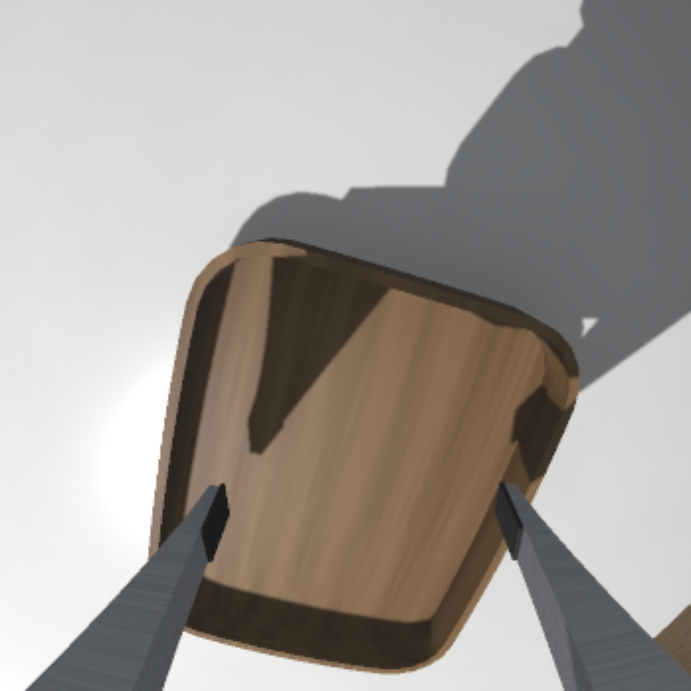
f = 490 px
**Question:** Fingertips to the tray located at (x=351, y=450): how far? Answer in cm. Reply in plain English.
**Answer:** It measures 2.1 cm.

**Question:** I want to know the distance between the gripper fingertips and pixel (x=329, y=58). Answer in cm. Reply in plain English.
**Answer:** About 11.9 cm straight-line.

